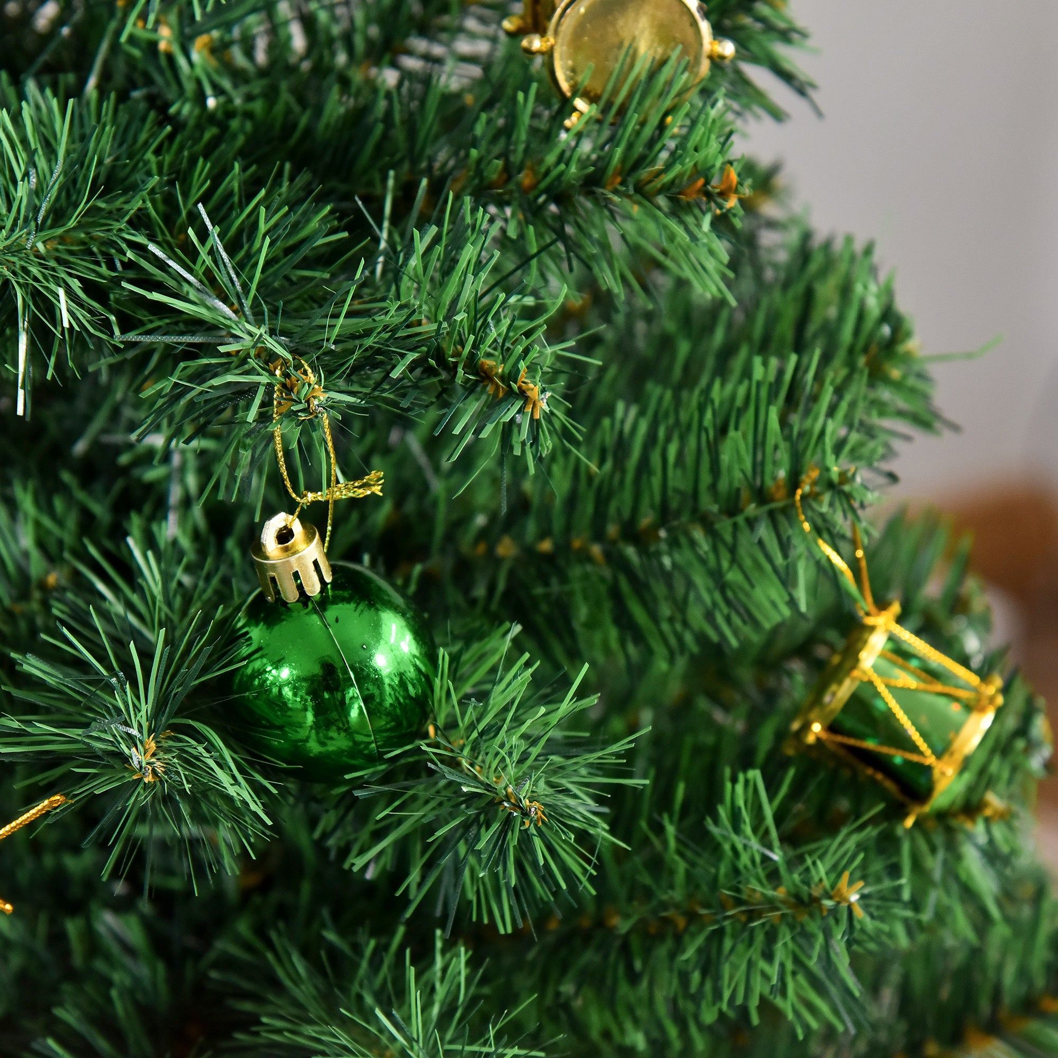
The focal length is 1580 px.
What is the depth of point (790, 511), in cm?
25.2
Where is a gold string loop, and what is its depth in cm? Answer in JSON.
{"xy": [312, 401], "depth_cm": 21.4}
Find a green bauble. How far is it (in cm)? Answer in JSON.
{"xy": [335, 675], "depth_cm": 22.9}
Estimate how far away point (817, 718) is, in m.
0.277
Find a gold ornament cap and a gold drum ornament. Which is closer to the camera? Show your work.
Gold ornament cap: at (290, 558), depth ≈ 22.8 cm
Gold drum ornament: at (893, 698), depth ≈ 27.6 cm
Depths: 22.8 < 27.6
Answer: gold ornament cap
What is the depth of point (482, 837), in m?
0.223
